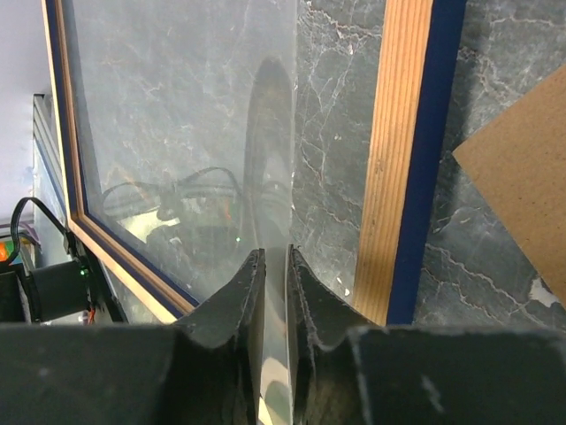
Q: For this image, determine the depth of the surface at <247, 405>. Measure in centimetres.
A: Around 6.8 centimetres.
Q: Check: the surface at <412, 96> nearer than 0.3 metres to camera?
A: yes
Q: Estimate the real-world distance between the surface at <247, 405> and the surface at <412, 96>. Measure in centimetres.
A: 9.4 centimetres or so.
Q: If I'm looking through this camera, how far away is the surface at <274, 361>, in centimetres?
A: 21.8 centimetres or so.
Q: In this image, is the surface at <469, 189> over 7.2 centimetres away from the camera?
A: yes
